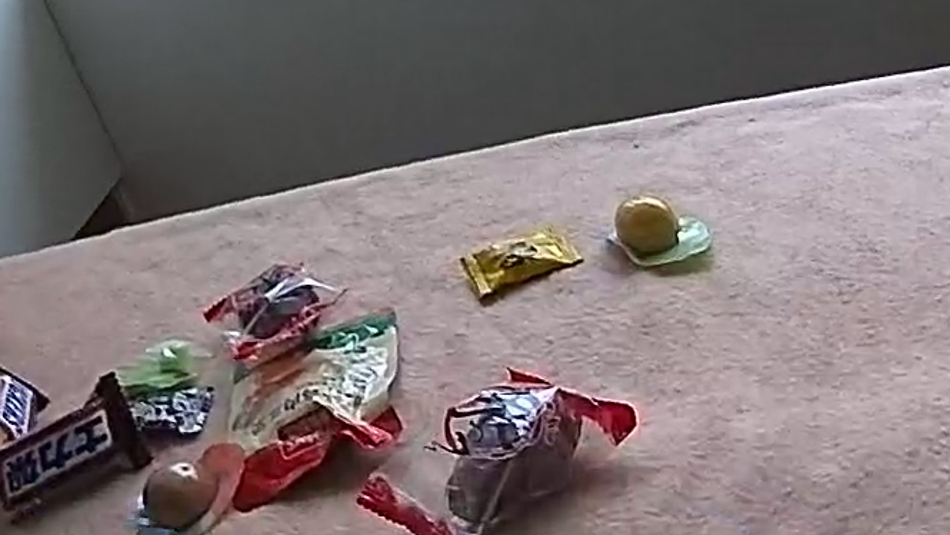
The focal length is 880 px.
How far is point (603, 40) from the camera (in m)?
0.872
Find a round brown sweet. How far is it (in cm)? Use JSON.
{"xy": [179, 492], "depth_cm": 30.5}
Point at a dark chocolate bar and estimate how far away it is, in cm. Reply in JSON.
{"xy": [59, 462], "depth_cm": 33.3}
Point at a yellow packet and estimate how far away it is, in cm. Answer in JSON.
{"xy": [519, 261], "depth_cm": 37.7}
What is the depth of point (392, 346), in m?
0.360
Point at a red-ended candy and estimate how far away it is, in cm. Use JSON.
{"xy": [512, 465], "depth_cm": 25.8}
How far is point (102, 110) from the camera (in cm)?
96.9
